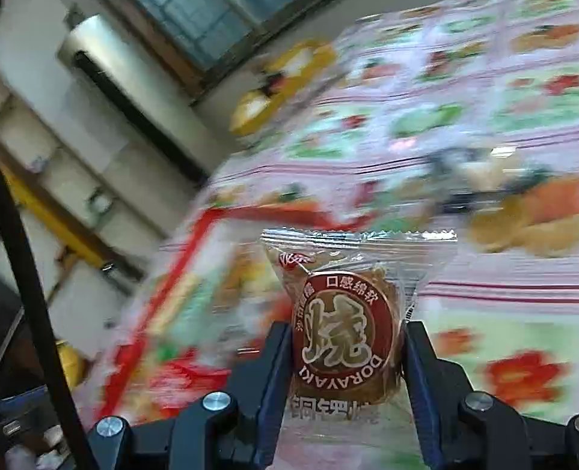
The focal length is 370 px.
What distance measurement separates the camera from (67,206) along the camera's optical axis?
6.015 feet

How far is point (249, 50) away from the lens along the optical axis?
1.677 meters

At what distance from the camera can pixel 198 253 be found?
1.288ft

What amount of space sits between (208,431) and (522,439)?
0.063m

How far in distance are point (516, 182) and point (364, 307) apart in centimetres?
17.0

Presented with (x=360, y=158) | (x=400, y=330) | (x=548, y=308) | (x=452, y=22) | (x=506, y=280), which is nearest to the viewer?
(x=400, y=330)

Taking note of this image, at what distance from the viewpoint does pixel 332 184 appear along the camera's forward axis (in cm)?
35.5

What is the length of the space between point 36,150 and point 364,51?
1972 mm

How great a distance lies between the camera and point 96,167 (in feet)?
6.431

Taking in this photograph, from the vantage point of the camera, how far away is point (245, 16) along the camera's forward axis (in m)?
1.579

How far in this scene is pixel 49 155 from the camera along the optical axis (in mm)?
1746

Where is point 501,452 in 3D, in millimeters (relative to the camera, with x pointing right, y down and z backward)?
(38, 41, -52)

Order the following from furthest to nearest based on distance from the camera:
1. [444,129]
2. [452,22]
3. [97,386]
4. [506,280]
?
[452,22] → [97,386] → [444,129] → [506,280]

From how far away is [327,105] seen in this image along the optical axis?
0.448 metres

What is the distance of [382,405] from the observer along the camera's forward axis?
9.5cm

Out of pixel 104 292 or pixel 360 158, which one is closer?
pixel 360 158

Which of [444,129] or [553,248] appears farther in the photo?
[444,129]

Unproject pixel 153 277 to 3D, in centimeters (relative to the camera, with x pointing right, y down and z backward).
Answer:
(-17.7, 5.3, -45.6)

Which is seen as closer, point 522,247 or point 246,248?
point 522,247

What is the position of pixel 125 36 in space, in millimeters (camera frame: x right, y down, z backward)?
(-1016, -1149, -1816)

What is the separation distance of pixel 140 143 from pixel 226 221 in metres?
2.055

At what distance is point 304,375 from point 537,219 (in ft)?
0.531

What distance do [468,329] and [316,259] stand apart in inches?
4.17
